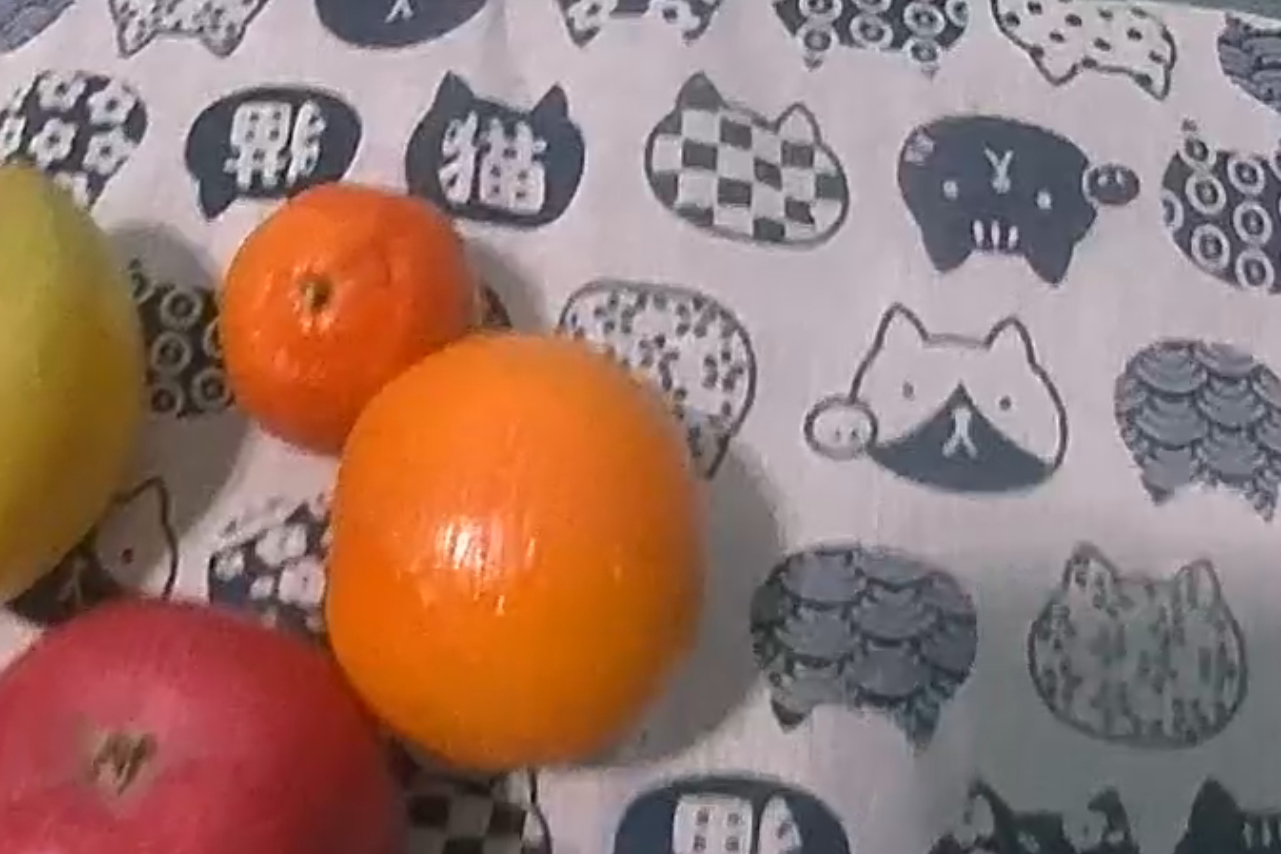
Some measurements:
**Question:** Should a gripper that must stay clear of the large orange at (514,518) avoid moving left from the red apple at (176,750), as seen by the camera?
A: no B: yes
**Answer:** A

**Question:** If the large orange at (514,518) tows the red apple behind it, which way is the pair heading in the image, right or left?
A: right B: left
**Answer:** A

